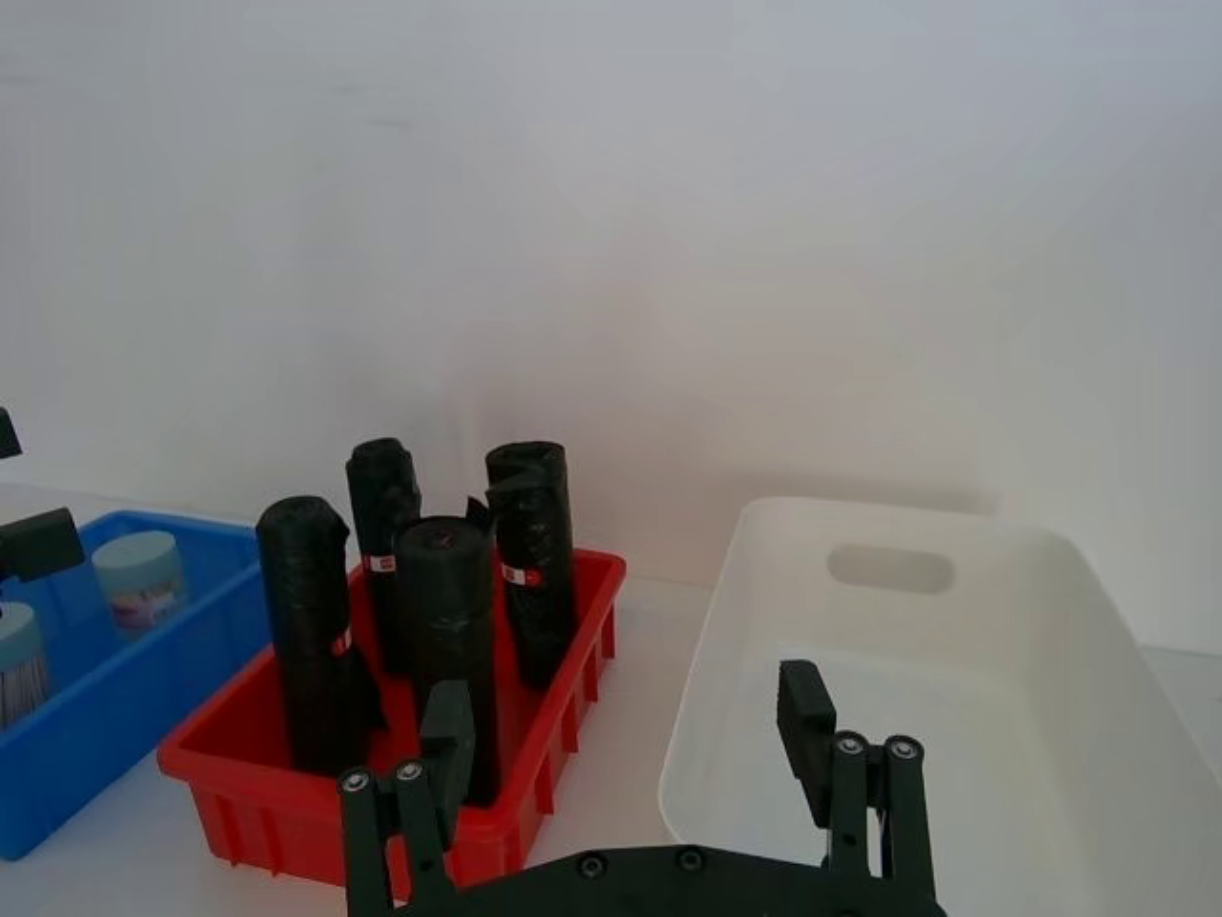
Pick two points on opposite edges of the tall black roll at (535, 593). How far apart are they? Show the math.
Real span ≈ 15.8 cm
Edge pixels: (523, 442), (543, 686)
Apparent span = √((543 - 523)² + (686 - 442)²) = 245 px
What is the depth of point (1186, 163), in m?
0.42
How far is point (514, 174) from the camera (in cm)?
53.7
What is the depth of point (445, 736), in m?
0.15
